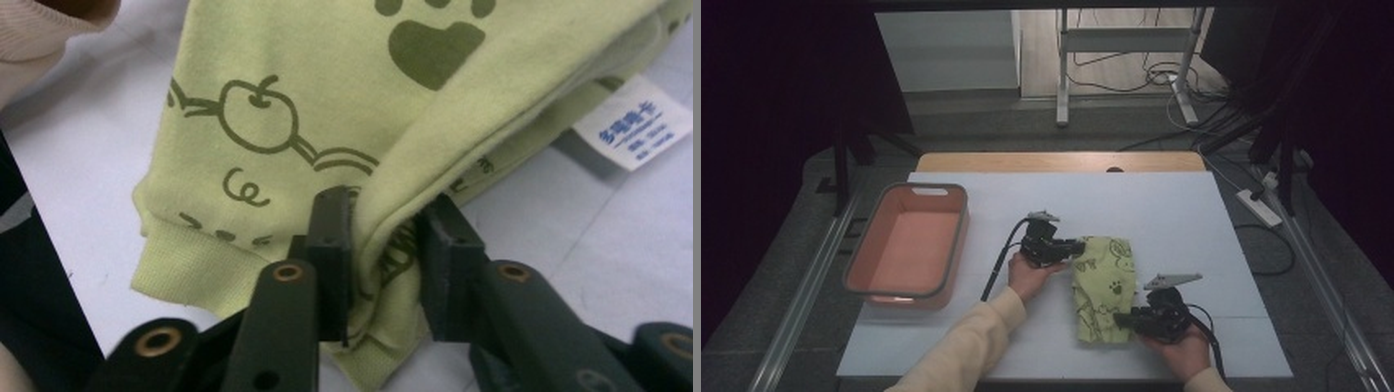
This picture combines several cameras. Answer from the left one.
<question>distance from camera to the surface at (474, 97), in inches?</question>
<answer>2.7 in</answer>
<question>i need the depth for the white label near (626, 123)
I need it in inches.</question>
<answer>4.3 in</answer>
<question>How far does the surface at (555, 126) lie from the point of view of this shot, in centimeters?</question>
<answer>11.1 cm</answer>
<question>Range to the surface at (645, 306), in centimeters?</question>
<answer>9.1 cm</answer>
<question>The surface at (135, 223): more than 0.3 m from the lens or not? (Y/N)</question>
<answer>N</answer>
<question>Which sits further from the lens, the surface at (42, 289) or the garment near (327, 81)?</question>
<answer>The surface at (42, 289)</answer>
